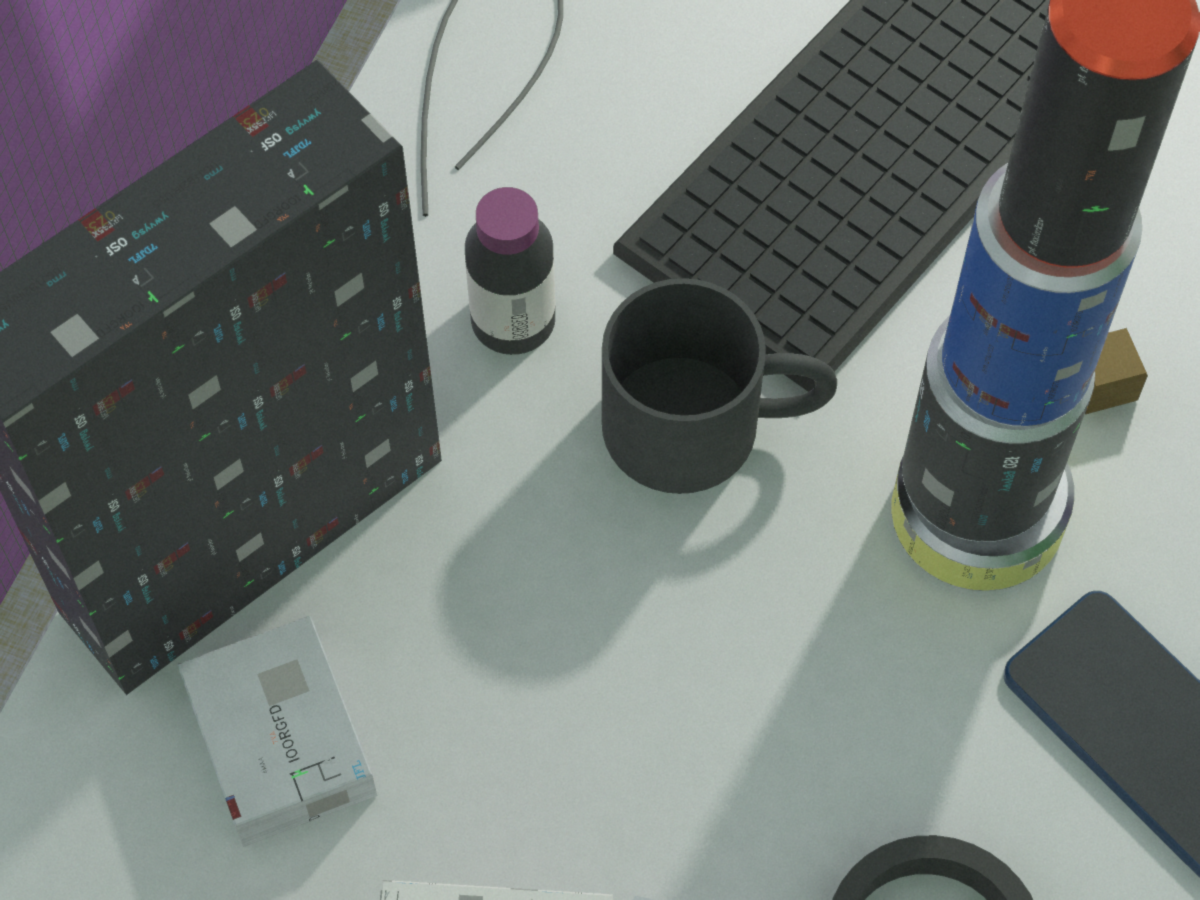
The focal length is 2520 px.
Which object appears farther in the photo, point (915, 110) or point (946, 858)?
point (915, 110)

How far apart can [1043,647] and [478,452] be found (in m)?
0.291

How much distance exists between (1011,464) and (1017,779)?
0.159m

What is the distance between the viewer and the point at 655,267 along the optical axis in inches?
50.55

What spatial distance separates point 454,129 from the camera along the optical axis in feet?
4.395

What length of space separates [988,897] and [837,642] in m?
0.142

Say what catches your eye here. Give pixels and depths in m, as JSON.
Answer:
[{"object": "box", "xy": [216, 374], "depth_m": 1.031}, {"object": "keyboard", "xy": [848, 169], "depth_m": 1.308}]

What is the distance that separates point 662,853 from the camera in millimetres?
1157

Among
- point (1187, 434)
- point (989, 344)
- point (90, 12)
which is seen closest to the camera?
point (989, 344)

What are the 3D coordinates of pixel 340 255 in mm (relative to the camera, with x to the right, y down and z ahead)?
(-106, -80, 1031)

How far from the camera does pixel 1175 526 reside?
4.044 feet

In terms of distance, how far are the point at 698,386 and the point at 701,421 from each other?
0.091m

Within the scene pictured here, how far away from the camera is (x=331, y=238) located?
1.016 metres

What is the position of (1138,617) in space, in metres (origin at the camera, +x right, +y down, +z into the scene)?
(0.259, 0.080, 1.211)

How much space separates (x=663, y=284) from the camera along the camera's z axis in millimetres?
1207

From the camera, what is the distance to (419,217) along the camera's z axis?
131.4 centimetres

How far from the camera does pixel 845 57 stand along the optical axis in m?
1.340

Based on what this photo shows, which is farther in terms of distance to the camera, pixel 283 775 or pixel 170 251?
pixel 283 775
